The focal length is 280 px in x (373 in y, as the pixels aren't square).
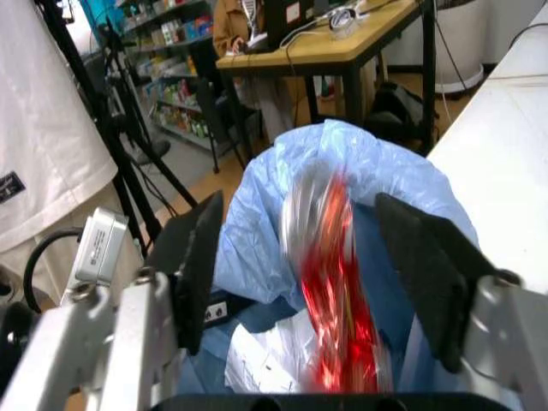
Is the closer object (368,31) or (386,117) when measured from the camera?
(368,31)

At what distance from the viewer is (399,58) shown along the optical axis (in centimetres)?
266.3

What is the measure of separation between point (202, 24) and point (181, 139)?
1.220m

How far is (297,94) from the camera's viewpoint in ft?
8.889

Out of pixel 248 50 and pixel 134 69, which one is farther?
pixel 134 69

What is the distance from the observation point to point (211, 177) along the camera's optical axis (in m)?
2.436

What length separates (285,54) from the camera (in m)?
1.270

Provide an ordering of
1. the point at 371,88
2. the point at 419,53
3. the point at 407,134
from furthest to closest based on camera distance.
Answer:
the point at 419,53, the point at 371,88, the point at 407,134

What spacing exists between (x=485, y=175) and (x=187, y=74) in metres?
2.817

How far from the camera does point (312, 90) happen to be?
7.203 ft

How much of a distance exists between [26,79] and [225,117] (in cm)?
143.5

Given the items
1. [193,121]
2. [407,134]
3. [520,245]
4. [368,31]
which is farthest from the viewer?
[193,121]

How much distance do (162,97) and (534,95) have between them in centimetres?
347.5

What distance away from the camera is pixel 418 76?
8.288 feet

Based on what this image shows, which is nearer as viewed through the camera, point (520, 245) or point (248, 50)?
point (520, 245)

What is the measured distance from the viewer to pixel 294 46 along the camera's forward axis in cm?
130.5

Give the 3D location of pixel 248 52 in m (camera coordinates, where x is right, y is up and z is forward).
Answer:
(-0.135, 0.638, 1.521)

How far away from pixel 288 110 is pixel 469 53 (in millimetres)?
1362

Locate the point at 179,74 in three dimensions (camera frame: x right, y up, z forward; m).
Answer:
(-0.966, 1.027, 2.837)

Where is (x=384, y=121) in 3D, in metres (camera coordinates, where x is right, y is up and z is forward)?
(0.738, 0.431, 1.845)

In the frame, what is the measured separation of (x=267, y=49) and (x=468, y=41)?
1.516m

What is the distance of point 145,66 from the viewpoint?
3.633 meters

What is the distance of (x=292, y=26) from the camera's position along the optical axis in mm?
1424
